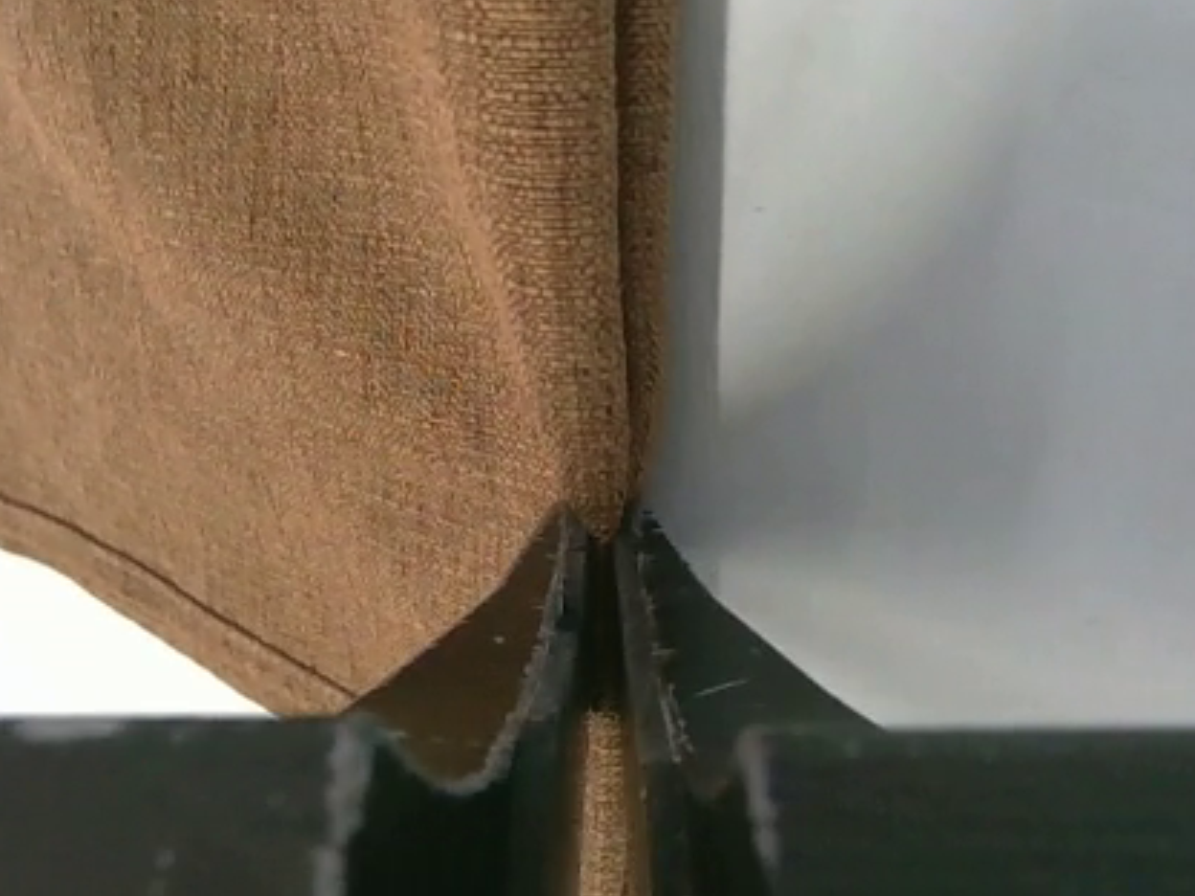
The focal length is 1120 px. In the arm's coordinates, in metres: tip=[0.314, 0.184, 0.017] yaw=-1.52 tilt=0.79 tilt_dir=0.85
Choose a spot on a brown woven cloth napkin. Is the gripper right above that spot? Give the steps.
Brown woven cloth napkin: pixel (234, 33)
Where the gripper would land: (626, 488)
Error right in the image ≈ -0.072 m
Error up in the image ≈ 0.059 m
Image right, in the arm's axes = (cos(yaw), sin(yaw)) = (cos(-1.52), sin(-1.52)) = (0.051, -0.999)
Image up, in the arm's axes = (-sin(yaw), cos(yaw)) = (0.999, 0.051)
Move = error right × image right + error up × image up = -0.072 × (0.051, -0.999) + 0.059 × (0.999, 0.051) = (0.055, 0.075) m
Target = tip + move = (0.314, 0.184) + (0.055, 0.075) = (0.369, 0.259) m
Length of the move = √(0.055² + 0.075²) = 0.093 m
Lined up (within 0.02 m)? 0.093 ≥ 0.02, so no
